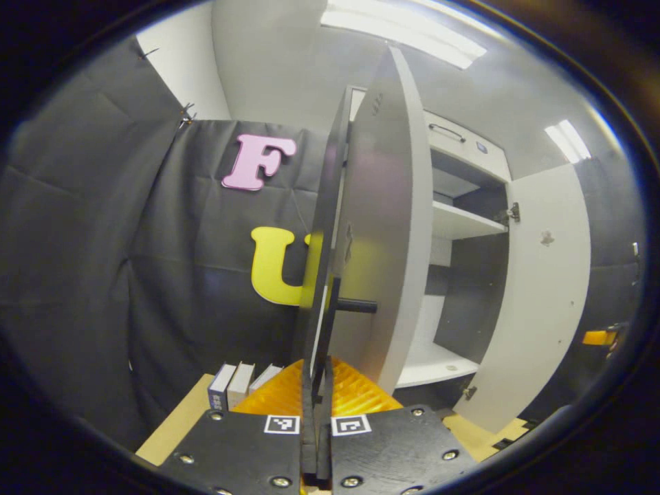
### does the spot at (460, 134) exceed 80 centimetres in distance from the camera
no

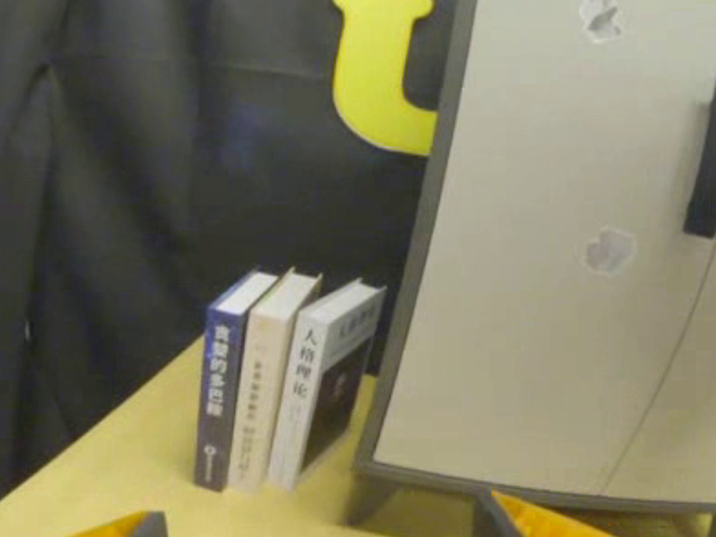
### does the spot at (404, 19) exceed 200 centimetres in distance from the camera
no

